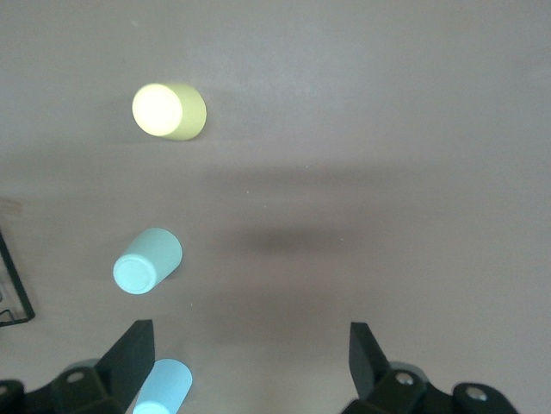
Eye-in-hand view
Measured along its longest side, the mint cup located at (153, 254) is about 10.0 centimetres.
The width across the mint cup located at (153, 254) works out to 6.4 centimetres.
